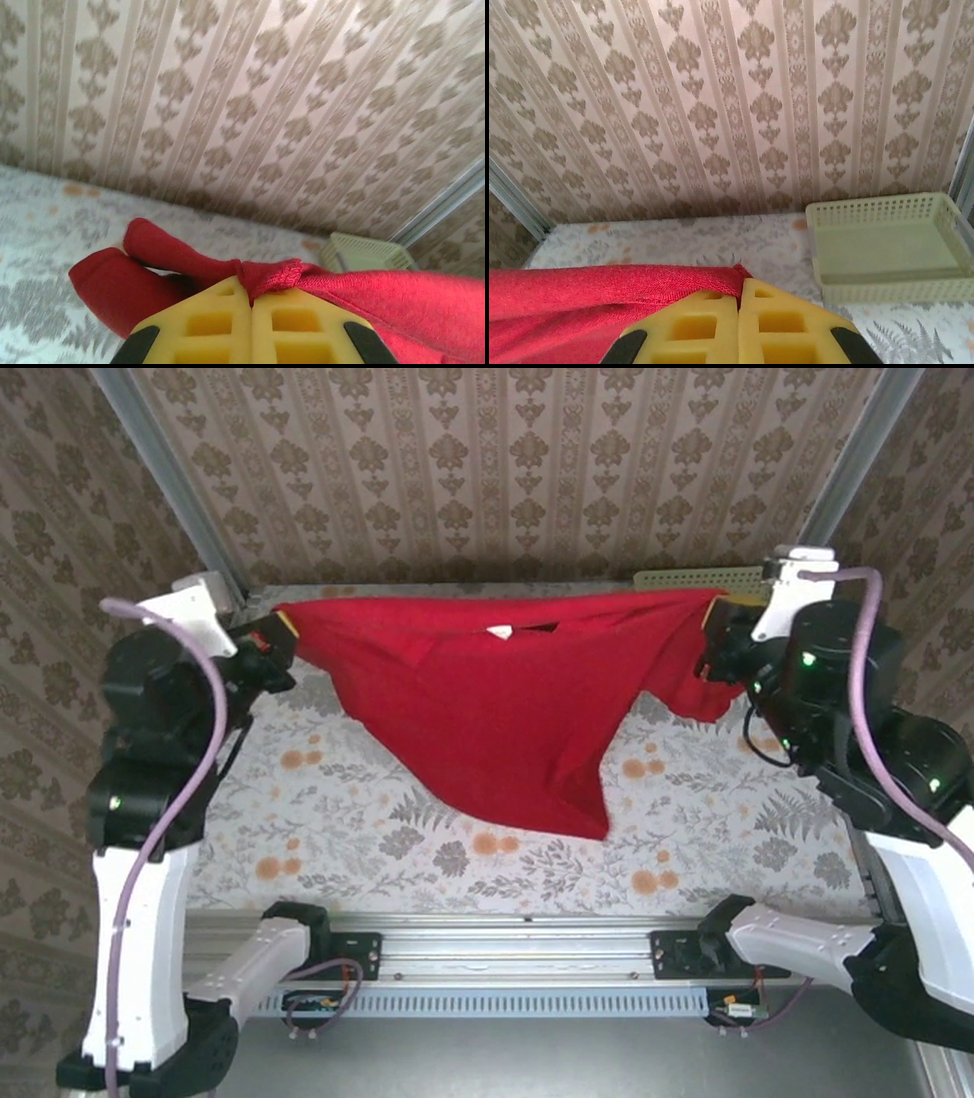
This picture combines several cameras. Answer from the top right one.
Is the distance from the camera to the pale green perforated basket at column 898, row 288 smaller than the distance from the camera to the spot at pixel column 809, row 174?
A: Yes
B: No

A

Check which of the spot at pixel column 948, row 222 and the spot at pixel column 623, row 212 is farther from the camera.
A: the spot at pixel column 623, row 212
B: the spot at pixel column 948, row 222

A

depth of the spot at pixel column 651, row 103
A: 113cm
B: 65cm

B

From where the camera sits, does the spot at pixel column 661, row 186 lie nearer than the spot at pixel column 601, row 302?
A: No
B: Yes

A

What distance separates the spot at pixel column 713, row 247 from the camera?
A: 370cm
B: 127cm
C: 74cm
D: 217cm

C

